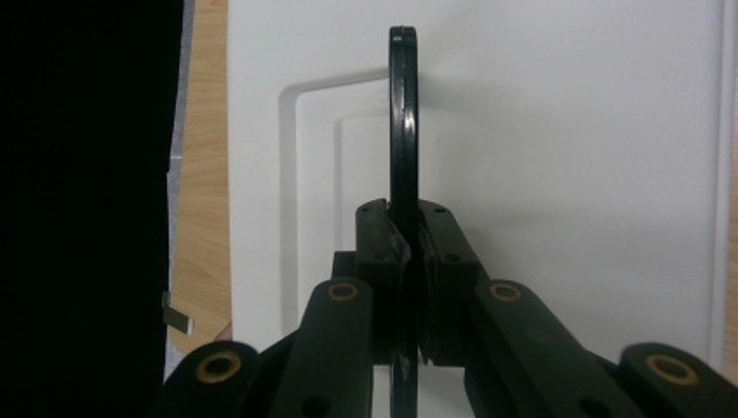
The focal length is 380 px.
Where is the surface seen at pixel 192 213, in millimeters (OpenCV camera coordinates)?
(-199, 5, 427)

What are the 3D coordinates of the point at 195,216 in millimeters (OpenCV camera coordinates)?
(-194, 9, 424)

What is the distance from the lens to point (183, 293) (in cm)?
43.8

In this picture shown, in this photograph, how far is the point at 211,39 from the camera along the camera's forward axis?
40.5 centimetres

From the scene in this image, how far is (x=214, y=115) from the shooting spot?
40.5 cm

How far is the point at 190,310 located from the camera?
432 mm

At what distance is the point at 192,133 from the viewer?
423 mm

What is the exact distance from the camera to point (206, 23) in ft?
1.34

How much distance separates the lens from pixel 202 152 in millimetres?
416

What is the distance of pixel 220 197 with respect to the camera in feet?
1.33

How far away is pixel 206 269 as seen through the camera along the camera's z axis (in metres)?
0.42
